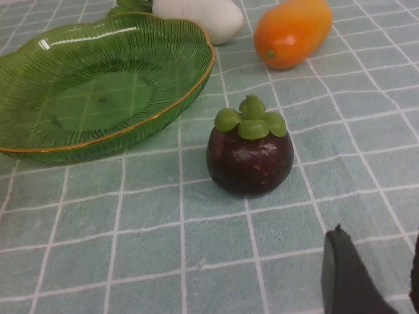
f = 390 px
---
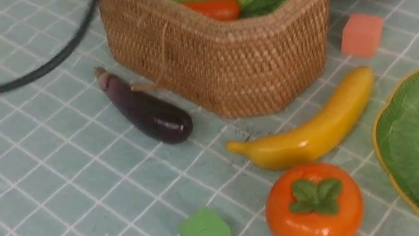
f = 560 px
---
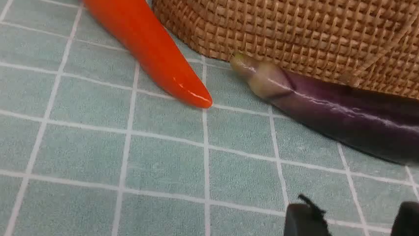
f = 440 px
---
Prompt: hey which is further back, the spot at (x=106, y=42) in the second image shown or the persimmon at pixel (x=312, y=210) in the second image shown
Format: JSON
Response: {"estimate": "spot at (x=106, y=42) in the second image shown"}

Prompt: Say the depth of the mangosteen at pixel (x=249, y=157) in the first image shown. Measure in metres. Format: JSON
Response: {"estimate_m": 0.260}

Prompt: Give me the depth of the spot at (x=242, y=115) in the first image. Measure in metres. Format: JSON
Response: {"estimate_m": 0.272}

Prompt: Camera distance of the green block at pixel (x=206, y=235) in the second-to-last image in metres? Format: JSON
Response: {"estimate_m": 0.496}

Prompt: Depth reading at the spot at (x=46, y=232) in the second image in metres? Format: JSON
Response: {"estimate_m": 0.560}

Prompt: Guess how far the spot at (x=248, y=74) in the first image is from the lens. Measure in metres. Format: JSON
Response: {"estimate_m": 0.422}

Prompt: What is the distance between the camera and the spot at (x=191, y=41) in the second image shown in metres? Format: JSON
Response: {"estimate_m": 0.581}

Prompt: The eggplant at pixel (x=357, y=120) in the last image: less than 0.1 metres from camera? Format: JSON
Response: {"estimate": false}

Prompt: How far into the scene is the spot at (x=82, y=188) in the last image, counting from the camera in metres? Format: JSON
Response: {"estimate_m": 0.239}

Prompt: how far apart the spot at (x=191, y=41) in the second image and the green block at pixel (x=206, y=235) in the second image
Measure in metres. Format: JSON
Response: {"estimate_m": 0.201}

